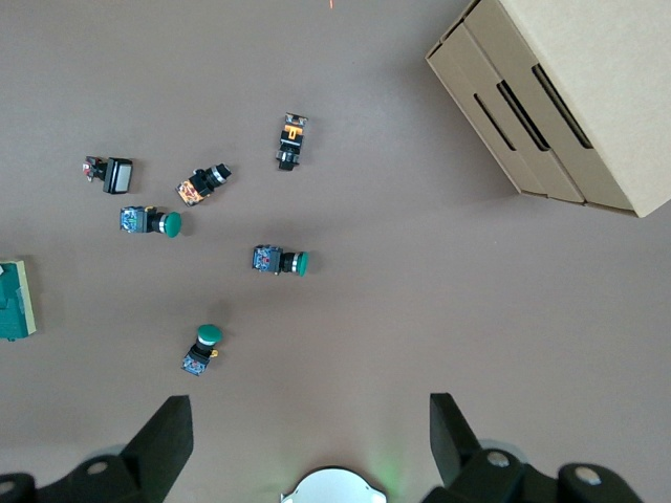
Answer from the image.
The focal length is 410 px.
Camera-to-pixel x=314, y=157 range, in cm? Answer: 59.0 centimetres
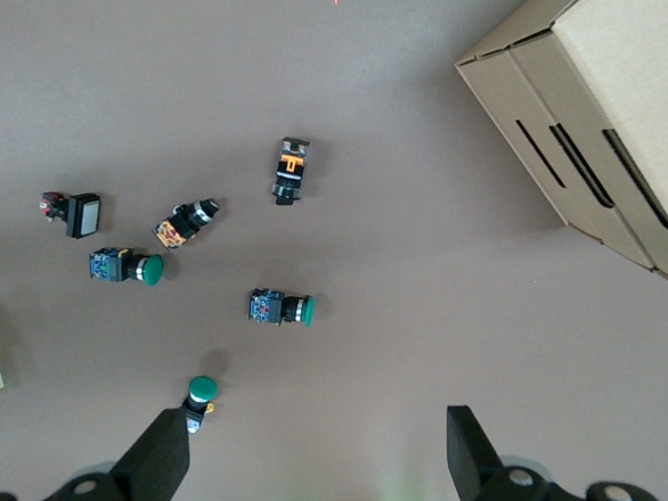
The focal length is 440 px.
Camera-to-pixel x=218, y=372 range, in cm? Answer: 61.6 centimetres
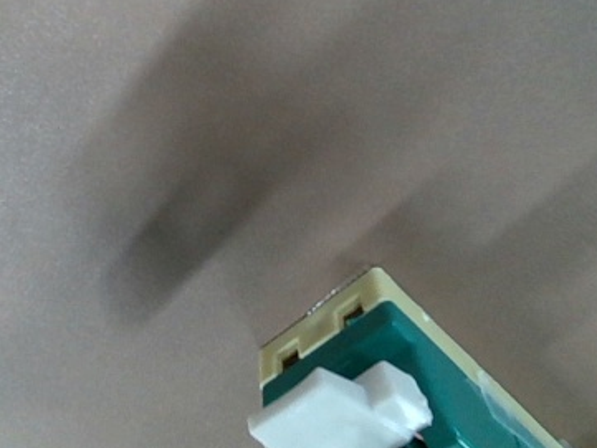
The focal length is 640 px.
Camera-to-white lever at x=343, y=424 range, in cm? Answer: 13.8 centimetres
